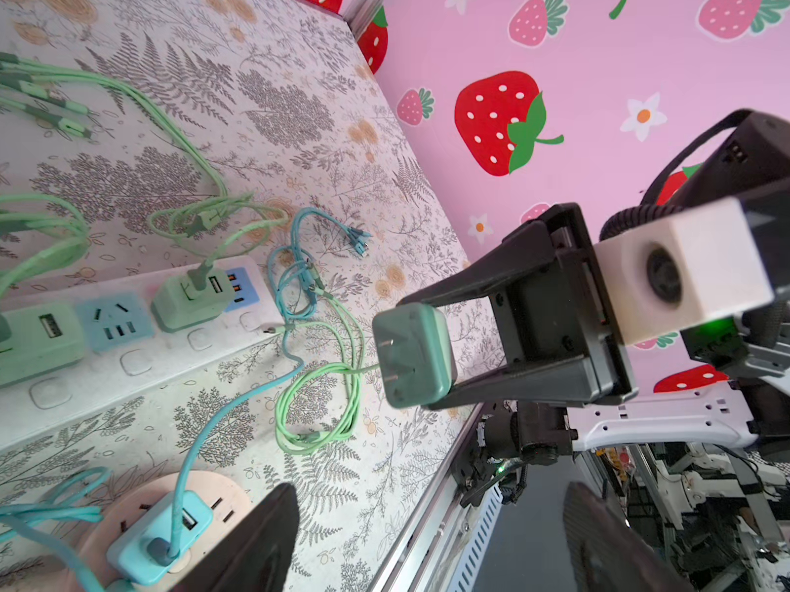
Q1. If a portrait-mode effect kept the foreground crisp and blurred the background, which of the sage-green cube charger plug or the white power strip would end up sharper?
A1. The sage-green cube charger plug.

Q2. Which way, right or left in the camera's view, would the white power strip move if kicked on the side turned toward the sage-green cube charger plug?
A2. Left.

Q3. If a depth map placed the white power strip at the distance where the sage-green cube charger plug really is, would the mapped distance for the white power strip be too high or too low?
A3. Too low.

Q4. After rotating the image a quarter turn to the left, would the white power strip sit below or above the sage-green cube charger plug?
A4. Below.

